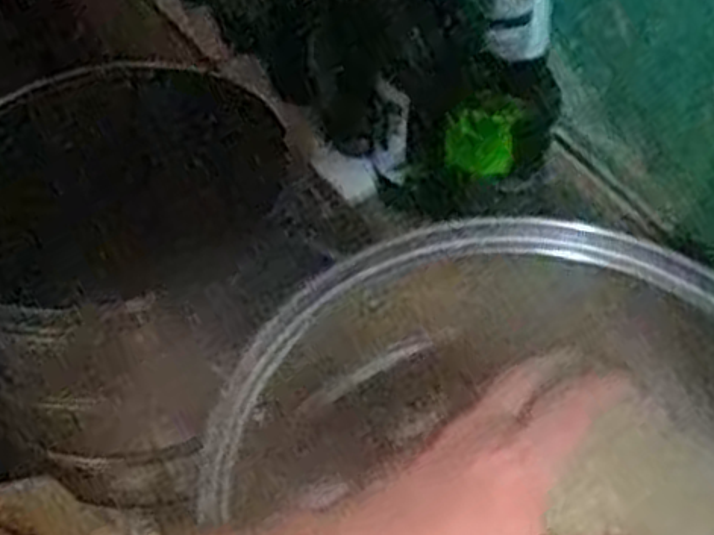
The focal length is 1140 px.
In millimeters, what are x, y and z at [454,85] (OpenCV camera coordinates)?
(65, -122, 769)

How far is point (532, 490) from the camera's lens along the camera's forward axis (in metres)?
0.442

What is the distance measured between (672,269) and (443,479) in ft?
0.719

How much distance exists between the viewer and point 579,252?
0.588 metres

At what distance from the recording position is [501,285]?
0.639 metres

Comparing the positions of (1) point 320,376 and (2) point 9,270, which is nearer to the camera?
(1) point 320,376

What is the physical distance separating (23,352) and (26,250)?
0.066 m

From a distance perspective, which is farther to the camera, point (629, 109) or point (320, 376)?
point (629, 109)

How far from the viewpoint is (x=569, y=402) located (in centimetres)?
47.6

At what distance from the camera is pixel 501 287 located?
0.640 m

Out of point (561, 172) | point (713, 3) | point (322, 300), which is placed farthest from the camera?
point (561, 172)

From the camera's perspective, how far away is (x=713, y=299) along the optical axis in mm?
581

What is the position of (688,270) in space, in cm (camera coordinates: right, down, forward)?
(17.0, 0.2, 58.7)

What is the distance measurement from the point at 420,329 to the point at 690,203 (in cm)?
21.2

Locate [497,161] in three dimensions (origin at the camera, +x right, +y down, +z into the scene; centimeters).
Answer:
(9.7, -7.3, 78.7)

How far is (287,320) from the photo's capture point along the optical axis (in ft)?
1.806

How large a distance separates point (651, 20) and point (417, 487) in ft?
1.317

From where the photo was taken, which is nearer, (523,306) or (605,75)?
(523,306)

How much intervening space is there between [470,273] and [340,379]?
0.304ft

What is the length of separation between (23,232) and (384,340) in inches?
10.15

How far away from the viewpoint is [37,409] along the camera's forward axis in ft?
2.467

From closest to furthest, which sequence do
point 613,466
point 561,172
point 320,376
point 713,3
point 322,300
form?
point 613,466 < point 322,300 < point 320,376 < point 713,3 < point 561,172

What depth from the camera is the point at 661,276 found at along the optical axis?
1.922ft
